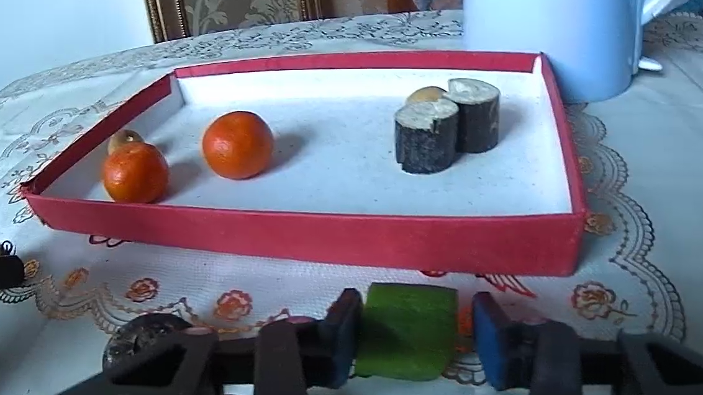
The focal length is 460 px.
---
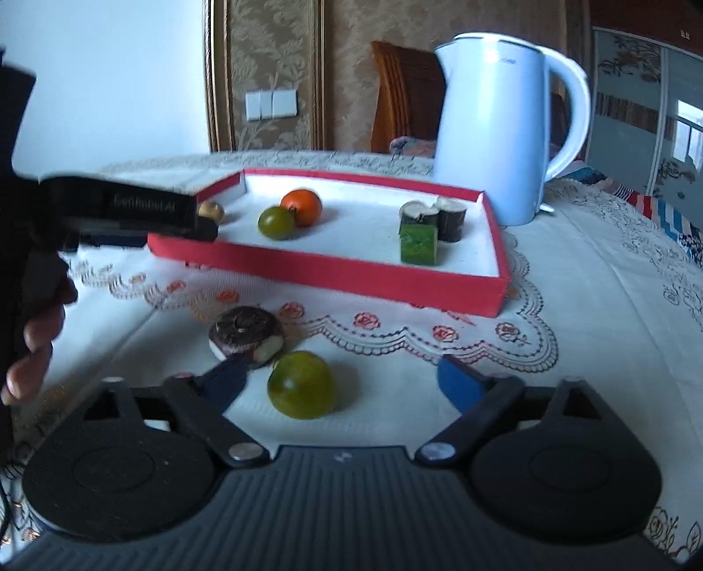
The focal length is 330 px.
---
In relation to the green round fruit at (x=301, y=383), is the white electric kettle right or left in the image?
right

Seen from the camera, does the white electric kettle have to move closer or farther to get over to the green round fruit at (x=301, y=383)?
closer

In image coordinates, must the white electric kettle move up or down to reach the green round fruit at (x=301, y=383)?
down

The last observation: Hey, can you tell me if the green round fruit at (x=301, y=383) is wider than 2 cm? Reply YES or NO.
YES

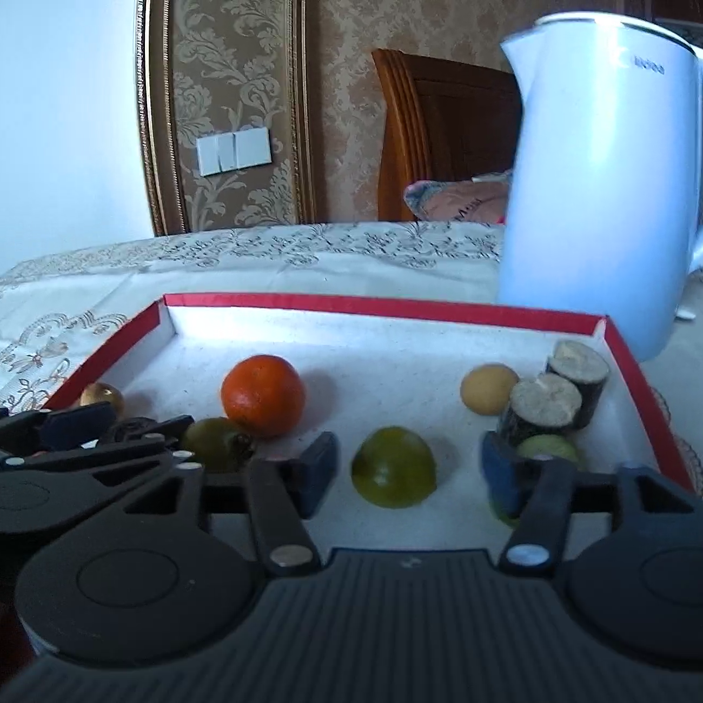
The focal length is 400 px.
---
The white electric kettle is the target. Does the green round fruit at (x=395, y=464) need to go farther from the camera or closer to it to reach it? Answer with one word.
farther

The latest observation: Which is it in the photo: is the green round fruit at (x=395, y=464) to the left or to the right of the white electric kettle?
left

